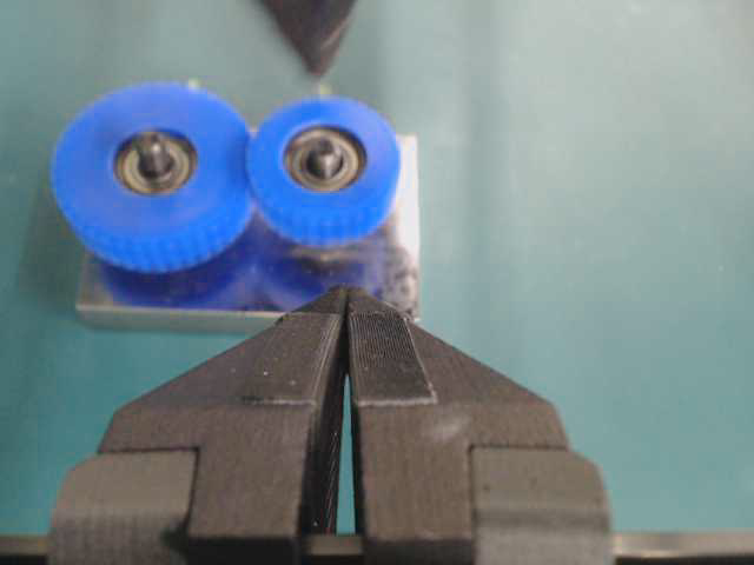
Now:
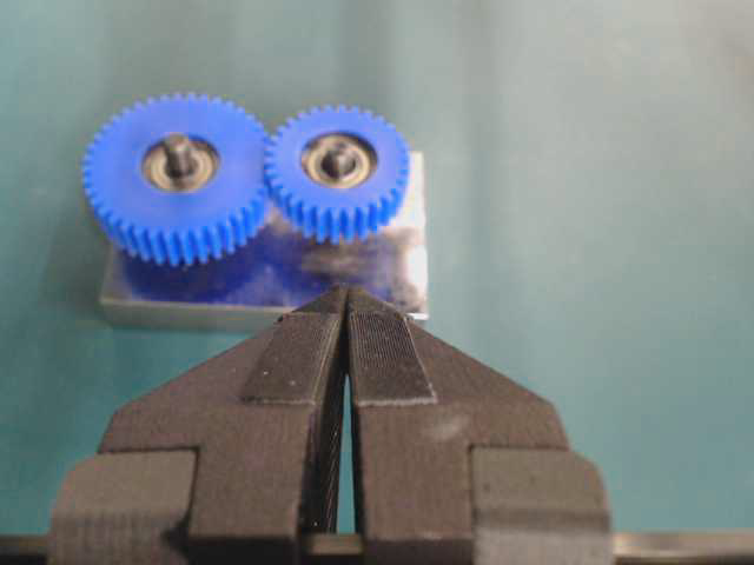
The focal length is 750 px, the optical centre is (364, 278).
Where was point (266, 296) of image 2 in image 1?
[250, 298]
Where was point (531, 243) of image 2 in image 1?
[528, 234]
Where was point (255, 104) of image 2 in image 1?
[237, 82]
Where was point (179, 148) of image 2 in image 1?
[154, 147]
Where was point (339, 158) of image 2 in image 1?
[326, 157]
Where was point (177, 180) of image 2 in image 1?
[152, 181]
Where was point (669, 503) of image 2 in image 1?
[666, 512]
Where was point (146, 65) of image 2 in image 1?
[121, 39]
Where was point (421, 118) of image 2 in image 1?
[413, 97]
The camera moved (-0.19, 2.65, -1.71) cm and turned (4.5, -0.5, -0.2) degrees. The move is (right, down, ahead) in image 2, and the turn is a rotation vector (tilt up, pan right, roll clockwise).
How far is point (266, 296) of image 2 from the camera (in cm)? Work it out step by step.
Match in image 1: (250, 298)
Lens distortion: small
Corrected for the turn = (250, 298) rotated by (-4.5, 0.5, 0.2) degrees = (256, 357)
Shift in y = 357 − 296 = 61 px
Pixels from centre = 357 − 278 = 79 px
Depth = (focal length × move down − pixels from centre × move ahead) / shift = (750 × 2.65 − 79 × (-1.71)) / 61 = (1987.5 − (-135.09)) / 61 = 2122.59 / 61 = 34.8 cm
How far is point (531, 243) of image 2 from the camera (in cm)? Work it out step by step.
Match in image 1: (528, 234)
Lens distortion: small
Corrected for the turn = (528, 234) rotated by (-4.5, 0.5, 0.2) degrees = (535, 294)
Shift in y = 294 − 243 = 51 px
Pixels from centre = 294 − 278 = 16 px
Depth = (focal length × move down − pixels from centre × move ahead) / shift = (750 × 2.65 − 16 × (-1.71)) / 51 = (1987.5 − (-27.36)) / 51 = 2014.86 / 51 = 39.5 cm
